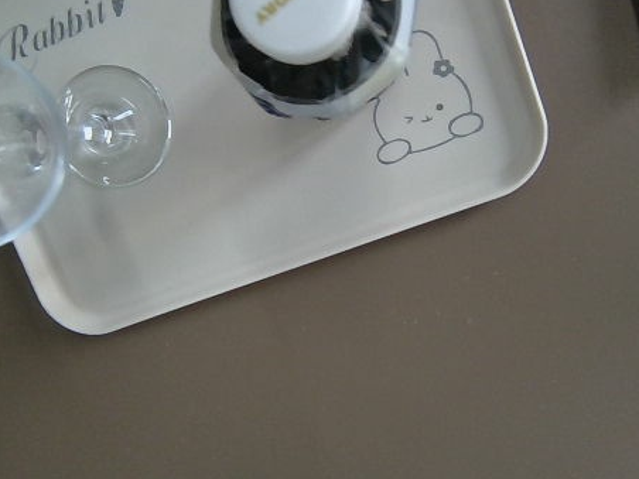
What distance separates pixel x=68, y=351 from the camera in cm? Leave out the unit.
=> 41.0
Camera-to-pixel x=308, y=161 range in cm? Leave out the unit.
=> 36.6
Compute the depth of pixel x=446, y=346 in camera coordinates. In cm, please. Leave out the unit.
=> 38.4
